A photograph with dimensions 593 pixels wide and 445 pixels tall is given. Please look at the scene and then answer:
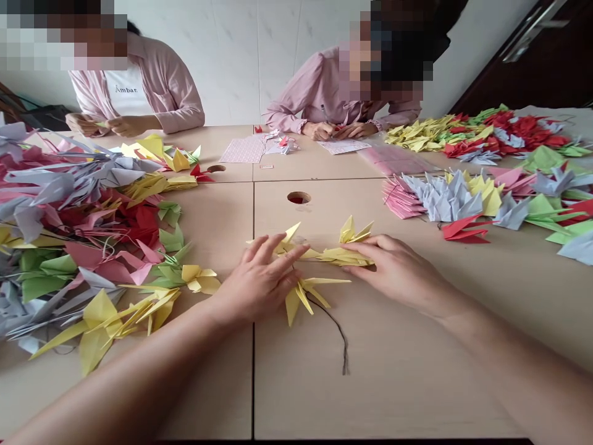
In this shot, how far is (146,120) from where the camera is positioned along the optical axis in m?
0.601

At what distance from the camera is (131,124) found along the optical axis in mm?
557

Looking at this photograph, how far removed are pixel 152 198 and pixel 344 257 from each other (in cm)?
40.9

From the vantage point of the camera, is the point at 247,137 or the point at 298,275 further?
the point at 247,137

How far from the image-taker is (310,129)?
704 millimetres

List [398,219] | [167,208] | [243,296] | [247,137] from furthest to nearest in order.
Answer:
[247,137] → [398,219] → [167,208] → [243,296]

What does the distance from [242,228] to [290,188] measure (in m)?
0.191

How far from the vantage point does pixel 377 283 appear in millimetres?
265

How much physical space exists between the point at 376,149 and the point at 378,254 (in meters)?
0.514

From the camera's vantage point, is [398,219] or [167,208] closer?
[167,208]

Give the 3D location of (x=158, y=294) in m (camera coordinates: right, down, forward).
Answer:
(-0.186, 0.131, 0.232)

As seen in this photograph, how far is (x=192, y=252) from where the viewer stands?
1.020ft

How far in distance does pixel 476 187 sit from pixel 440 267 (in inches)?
10.47

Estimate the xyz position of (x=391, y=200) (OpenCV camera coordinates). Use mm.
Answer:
(196, -63, 466)

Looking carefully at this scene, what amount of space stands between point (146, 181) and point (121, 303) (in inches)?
10.61

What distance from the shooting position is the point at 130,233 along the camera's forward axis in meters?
0.280

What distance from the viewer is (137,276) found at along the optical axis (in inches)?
8.80

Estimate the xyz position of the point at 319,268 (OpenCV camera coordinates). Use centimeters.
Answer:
(3.3, 9.6, 31.9)

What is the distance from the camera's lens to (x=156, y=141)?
1.776ft

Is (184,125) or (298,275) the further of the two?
(184,125)

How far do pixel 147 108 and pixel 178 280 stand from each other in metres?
0.885

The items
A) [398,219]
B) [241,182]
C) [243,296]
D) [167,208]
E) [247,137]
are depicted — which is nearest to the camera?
[243,296]

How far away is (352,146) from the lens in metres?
0.650
